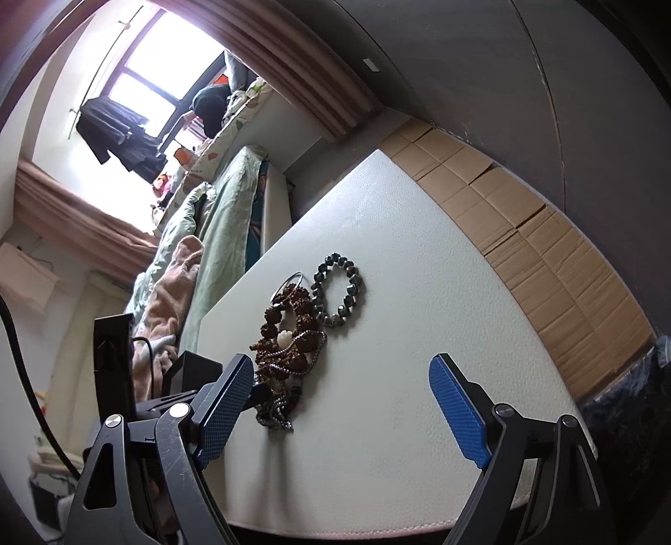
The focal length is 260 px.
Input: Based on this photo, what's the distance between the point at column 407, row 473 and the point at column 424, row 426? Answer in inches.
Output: 1.2 inches
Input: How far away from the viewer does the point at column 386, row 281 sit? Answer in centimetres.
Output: 19.5 centimetres
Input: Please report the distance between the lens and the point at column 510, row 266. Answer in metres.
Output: 0.523 metres
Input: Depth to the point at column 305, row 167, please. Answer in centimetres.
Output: 165.2 centimetres
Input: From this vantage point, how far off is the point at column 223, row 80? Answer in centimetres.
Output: 158.0 centimetres
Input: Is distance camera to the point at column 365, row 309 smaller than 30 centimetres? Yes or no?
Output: yes
